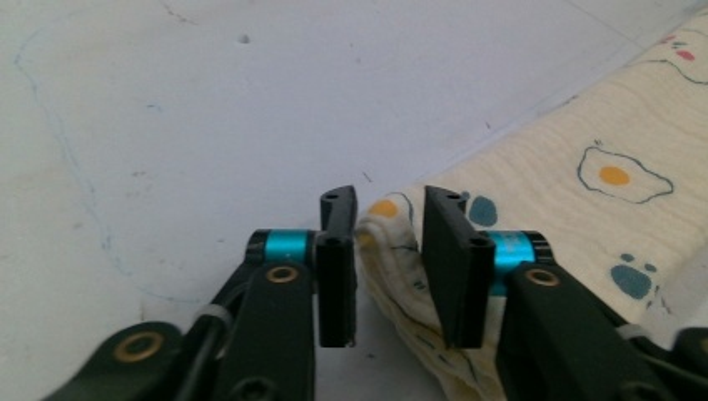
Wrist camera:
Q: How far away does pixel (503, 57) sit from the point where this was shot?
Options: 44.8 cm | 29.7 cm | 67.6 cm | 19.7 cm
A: 19.7 cm
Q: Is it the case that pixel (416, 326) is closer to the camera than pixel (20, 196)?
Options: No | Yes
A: Yes
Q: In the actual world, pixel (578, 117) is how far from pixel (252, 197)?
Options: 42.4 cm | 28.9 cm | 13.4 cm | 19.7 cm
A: 13.4 cm
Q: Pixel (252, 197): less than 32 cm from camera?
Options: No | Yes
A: Yes
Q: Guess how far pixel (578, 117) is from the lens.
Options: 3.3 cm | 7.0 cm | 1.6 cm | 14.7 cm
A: 14.7 cm
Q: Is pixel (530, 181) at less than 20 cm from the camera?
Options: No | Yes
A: Yes
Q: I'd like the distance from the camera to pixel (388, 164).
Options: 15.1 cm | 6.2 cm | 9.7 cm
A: 15.1 cm
